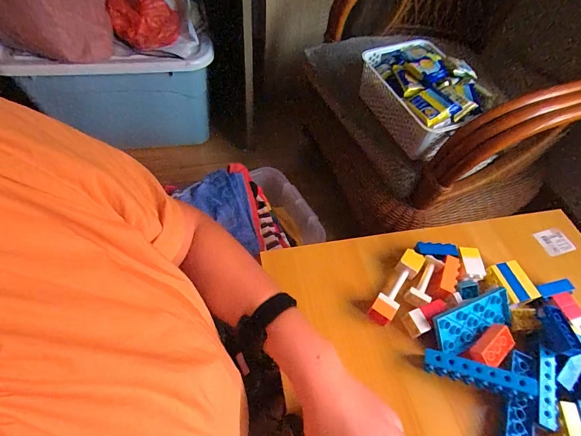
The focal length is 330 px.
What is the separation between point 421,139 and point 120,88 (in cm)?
91.2

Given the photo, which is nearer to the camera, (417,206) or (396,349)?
(396,349)

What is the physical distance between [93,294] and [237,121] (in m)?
1.141

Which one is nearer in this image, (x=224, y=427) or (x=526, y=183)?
(x=224, y=427)

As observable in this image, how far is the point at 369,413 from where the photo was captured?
309 millimetres

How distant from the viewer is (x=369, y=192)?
911mm

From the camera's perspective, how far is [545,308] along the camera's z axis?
474mm

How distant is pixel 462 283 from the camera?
0.517 m

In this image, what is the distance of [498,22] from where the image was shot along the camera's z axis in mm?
1147

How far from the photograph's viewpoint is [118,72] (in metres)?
0.975

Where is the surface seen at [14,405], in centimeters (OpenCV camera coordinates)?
(-12.1, 8.3, 14.5)

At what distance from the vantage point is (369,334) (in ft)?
1.595

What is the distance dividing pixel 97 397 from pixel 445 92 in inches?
31.90

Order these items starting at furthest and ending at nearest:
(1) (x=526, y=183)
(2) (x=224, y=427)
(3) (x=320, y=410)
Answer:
(1) (x=526, y=183) → (3) (x=320, y=410) → (2) (x=224, y=427)

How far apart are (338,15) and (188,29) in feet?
1.593

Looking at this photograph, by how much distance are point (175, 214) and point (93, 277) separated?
120mm

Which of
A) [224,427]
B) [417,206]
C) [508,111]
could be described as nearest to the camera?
[224,427]

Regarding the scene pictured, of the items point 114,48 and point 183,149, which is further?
point 183,149

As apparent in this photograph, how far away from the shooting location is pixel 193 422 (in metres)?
0.224

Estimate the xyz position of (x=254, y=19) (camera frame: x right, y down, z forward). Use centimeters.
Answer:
(-13.9, -77.5, 128.4)

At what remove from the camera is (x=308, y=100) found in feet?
3.996

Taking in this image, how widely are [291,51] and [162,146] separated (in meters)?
0.680

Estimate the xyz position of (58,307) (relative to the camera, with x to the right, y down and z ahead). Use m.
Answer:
(-0.124, 0.048, 0.176)
